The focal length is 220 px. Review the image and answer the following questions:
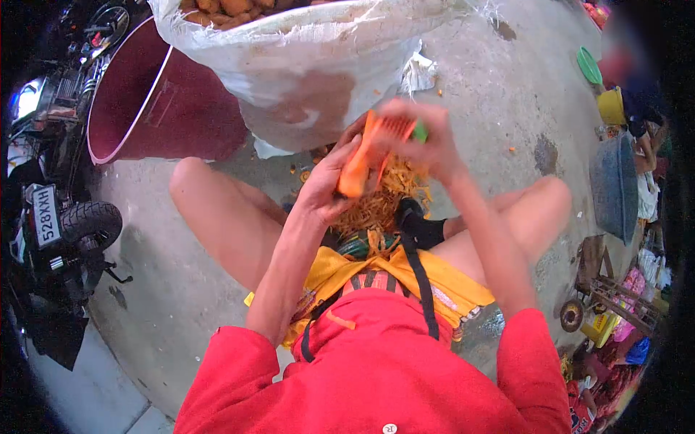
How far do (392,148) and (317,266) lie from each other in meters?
0.260

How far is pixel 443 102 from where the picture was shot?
713mm

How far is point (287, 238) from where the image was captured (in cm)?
32.2

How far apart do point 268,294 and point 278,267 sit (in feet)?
0.159

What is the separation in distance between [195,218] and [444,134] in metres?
0.398

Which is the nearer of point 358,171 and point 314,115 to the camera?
point 358,171

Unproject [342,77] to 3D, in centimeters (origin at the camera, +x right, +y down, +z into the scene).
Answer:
(0.6, -24.4, 33.4)

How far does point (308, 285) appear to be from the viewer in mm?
389

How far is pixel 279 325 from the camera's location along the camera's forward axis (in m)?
0.324

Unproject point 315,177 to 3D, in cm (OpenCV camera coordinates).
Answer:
(-3.2, -5.5, 30.1)

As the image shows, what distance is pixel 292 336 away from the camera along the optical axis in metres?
0.368

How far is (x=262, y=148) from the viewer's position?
2.371 feet

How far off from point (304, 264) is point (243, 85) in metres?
0.339

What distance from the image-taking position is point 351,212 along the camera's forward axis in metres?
0.769

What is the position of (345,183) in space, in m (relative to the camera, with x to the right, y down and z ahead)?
(0.008, -0.047, 0.301)

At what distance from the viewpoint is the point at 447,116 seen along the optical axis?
0.768 ft

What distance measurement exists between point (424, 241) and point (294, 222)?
40.5 centimetres

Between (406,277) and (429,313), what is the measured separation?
8.0cm

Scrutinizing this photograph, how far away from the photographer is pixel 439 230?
56.3cm
